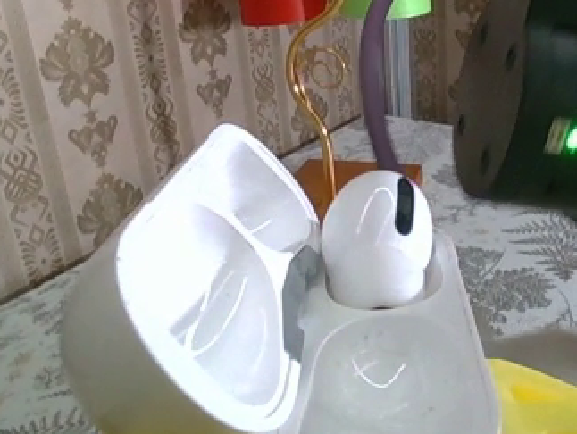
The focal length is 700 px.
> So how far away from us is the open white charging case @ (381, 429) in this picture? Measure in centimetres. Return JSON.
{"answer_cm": 6.3}
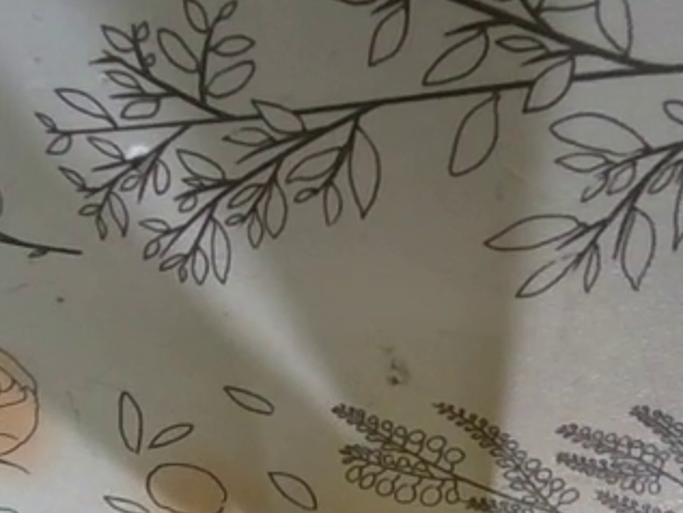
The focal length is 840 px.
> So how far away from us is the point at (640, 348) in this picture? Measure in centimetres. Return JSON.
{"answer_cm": 7.6}
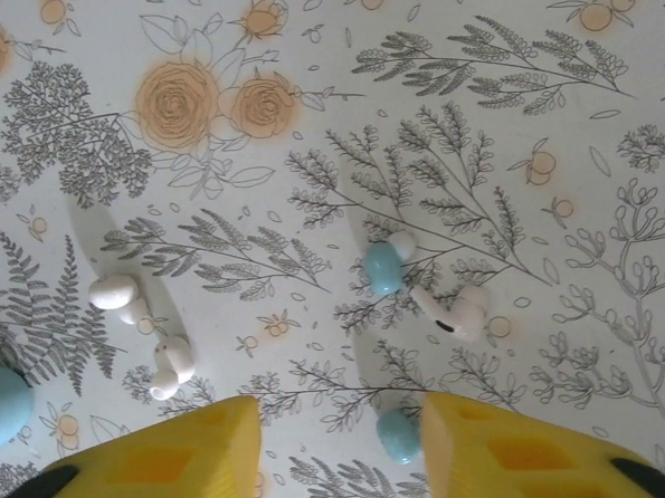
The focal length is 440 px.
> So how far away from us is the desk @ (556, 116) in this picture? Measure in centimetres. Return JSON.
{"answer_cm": 17.4}
